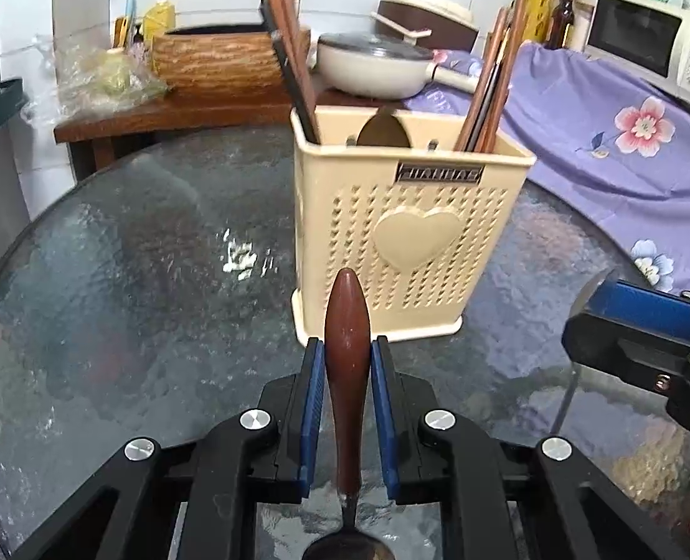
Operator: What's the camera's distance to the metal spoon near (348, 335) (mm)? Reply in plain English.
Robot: In camera coordinates, the metal spoon near (348, 335) has a depth of 116mm.
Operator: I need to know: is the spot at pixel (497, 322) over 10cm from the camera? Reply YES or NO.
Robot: YES
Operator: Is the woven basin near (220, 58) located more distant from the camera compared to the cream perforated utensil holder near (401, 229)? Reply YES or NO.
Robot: YES
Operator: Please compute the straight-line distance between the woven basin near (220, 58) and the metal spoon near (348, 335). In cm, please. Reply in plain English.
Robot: Measured in 3D, the distance from the woven basin near (220, 58) to the metal spoon near (348, 335) is 73.3cm.
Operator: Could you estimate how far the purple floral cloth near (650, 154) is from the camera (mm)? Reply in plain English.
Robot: The estimated depth of the purple floral cloth near (650, 154) from the camera is 616mm.
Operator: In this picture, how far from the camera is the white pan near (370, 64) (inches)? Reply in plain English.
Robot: The z-distance from the camera to the white pan near (370, 64) is 28.1in.
